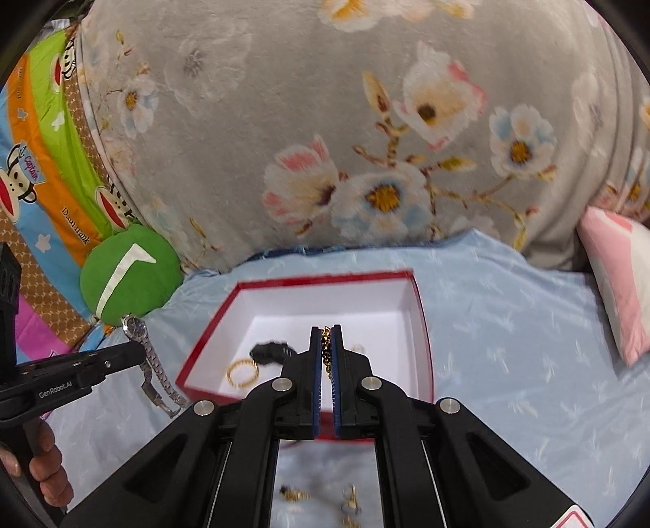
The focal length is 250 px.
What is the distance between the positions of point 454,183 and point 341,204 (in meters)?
0.243

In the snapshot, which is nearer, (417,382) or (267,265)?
(417,382)

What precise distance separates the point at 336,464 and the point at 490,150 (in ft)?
1.859

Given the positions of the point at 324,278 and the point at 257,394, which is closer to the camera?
the point at 257,394

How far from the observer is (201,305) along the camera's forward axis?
1.904 feet

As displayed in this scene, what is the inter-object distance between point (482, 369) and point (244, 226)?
58.6 centimetres

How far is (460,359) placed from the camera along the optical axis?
1.102 ft

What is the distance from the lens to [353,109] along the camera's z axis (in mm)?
372

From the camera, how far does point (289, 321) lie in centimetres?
48.8

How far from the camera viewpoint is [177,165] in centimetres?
48.1

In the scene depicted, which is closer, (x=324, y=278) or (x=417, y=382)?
(x=417, y=382)

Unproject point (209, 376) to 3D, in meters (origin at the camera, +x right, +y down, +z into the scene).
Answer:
(-0.190, 0.167, 0.352)

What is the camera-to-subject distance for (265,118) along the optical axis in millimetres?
393

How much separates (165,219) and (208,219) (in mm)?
166

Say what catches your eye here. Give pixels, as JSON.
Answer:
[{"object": "gold chain", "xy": [326, 345]}]

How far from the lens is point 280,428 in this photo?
0.213 ft

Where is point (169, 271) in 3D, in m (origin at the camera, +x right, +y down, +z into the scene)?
(-0.490, -0.004, 0.676)

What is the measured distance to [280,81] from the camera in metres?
0.340
